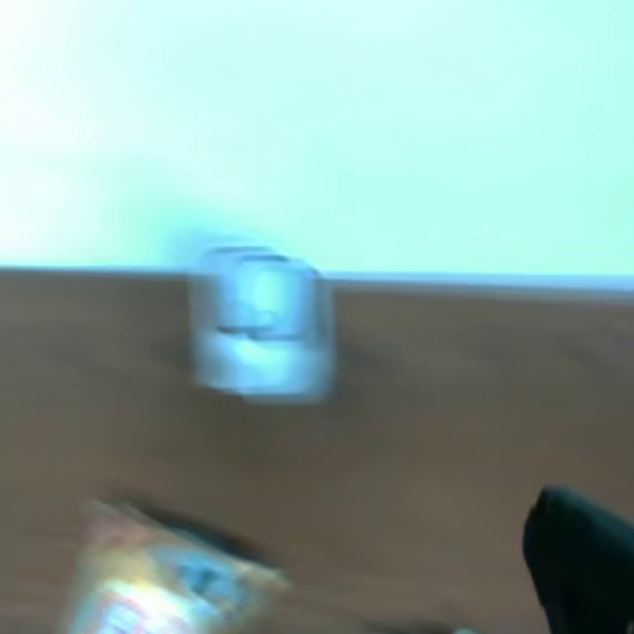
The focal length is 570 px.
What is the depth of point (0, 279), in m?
0.612
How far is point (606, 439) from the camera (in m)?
0.566
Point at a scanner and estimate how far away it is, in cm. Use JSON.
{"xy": [263, 321], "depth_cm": 52.6}
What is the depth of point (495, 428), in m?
0.561
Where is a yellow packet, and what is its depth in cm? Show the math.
Position in the image: (171, 573)
Edges: (74, 567), (275, 567)
Span in the image = 275 - 74 = 201 px
Actual span ~ 16.1 cm
Depth = focal length * actual span / span in the image = 570 * 16.1 / 201 = 45.7 cm
